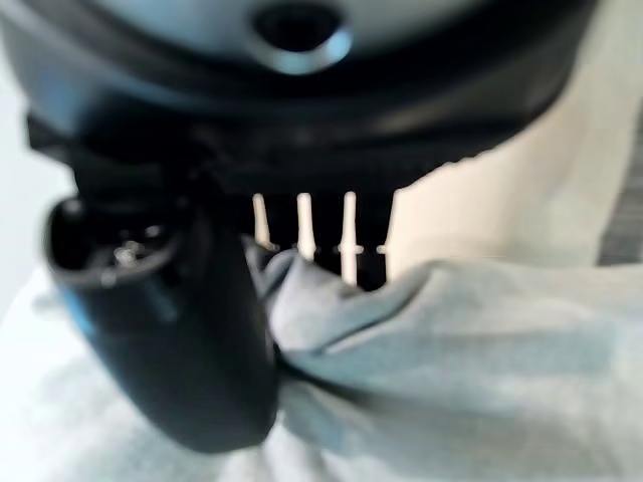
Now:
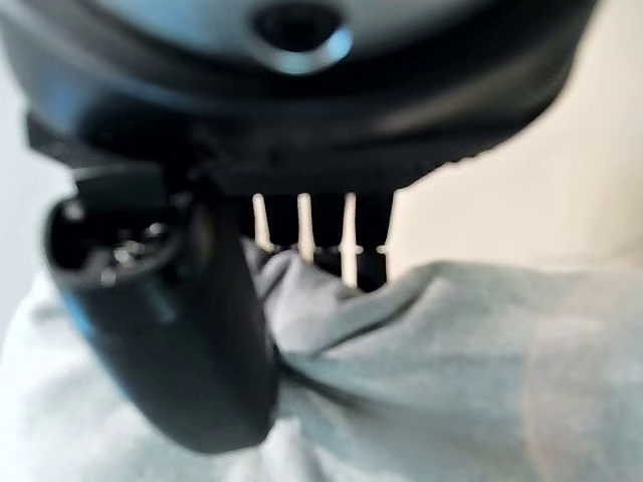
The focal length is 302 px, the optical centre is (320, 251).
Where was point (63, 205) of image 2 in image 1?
on the gripper
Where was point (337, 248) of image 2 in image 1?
moved
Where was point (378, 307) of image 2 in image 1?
moved
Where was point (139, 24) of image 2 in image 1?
on the gripper
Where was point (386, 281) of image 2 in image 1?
on the gripper
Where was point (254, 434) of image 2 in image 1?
on the gripper
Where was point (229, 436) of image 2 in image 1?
on the gripper
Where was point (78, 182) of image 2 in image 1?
on the gripper
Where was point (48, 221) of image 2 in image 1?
on the gripper
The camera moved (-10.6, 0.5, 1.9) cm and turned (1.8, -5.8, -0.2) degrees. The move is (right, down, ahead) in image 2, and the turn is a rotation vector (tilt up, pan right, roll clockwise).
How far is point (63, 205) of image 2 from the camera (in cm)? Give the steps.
Match in image 1: it moves with the camera, so can't triangulate
Depth by eye ≈ 6.2 cm
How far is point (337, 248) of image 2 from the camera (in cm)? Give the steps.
Match in image 1: it moved, so can't triangulate
Depth by eye ≈ 13.6 cm
